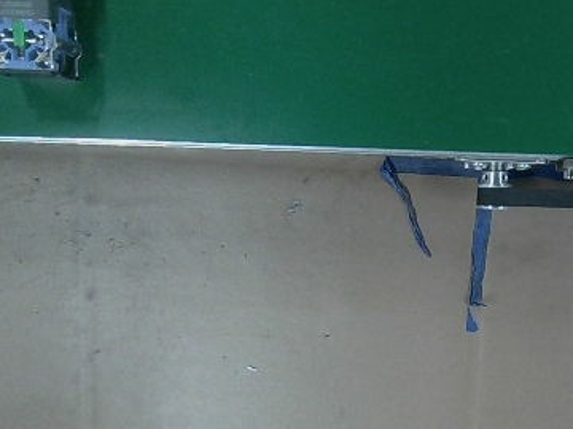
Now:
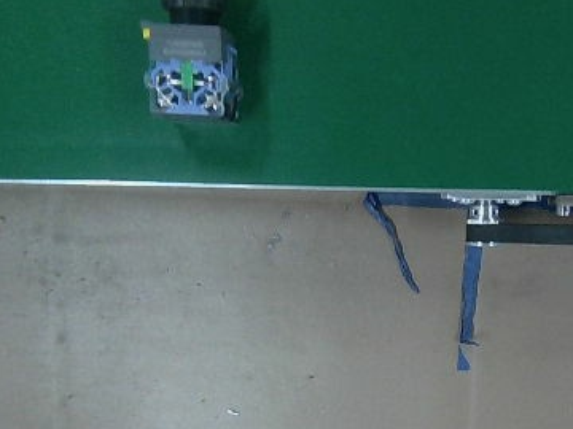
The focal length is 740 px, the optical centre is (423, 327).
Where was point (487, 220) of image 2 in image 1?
[497, 184]
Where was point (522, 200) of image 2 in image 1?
[531, 164]
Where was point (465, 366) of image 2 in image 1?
[473, 327]
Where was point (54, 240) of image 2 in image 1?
[86, 202]
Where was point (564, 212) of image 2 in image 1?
[570, 175]
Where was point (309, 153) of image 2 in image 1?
[333, 116]
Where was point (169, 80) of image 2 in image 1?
moved
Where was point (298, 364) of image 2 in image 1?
[315, 323]
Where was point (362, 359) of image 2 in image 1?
[376, 320]
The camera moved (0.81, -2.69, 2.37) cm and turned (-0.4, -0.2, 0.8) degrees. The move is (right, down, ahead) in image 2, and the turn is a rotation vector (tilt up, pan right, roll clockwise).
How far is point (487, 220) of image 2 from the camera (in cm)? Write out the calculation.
Same point in image 1: (497, 184)
Lens distortion: small
Corrected for the turn = (497, 184) rotated by (0.4, 0.2, -0.8) degrees = (498, 178)
Shift in y = 178 - 220 = -42 px
Pixels from centre = 178 - 327 = -149 px
Depth = (focal length · move down - pixels from centre · move ahead) / shift = (740 · (-2.69) - (-149) · 2.37) / (-42) = (-1990.6 - (-353.13)) / (-42) = -1637.47 / (-42) = 39.0 cm
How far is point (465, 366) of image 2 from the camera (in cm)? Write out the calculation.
Same point in image 1: (473, 327)
Lens distortion: small
Corrected for the turn = (473, 327) rotated by (0.4, 0.2, -0.8) degrees = (476, 321)
Shift in y = 321 - 366 = -45 px
Pixels from centre = 321 - 327 = -6 px
Depth = (focal length · move down - pixels from centre · move ahead) / shift = (740 · (-2.69) - (-6) · 2.37) / (-45) = (-1990.6 - (-14.22)) / (-45) = -1976.38 / (-45) = 43.9 cm
